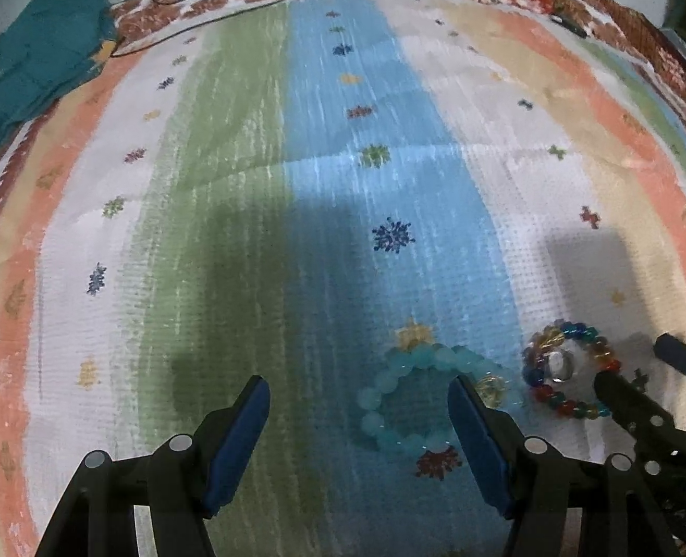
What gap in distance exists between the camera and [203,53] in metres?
0.285

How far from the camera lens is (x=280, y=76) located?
247 mm

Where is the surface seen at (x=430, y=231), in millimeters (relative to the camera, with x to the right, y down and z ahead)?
(49, -27, 173)

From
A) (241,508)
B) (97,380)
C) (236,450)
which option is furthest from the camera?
(97,380)

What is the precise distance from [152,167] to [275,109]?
4.14 inches

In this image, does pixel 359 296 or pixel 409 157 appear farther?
pixel 409 157

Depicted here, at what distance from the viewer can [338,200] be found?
0.184 m

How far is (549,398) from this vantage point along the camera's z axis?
0.131m

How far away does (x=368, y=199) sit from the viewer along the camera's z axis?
183 mm

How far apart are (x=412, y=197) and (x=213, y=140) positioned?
15.3 cm

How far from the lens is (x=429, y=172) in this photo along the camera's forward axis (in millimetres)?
190

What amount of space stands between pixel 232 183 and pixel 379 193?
0.093m

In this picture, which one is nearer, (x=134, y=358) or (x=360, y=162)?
(x=134, y=358)

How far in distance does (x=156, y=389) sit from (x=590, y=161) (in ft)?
1.121

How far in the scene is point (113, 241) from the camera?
17.6 centimetres

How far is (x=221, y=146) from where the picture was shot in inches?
8.24

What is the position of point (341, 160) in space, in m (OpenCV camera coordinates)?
(-0.002, -0.076, 0.197)

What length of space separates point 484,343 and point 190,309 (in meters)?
0.153

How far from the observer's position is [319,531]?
0.108 meters

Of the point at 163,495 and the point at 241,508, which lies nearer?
the point at 163,495

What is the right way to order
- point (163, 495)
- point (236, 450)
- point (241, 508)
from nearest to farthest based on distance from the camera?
1. point (163, 495)
2. point (236, 450)
3. point (241, 508)

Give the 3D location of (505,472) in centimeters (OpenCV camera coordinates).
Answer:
(4.0, 4.8, 6.1)

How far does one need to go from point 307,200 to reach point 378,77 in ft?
0.491
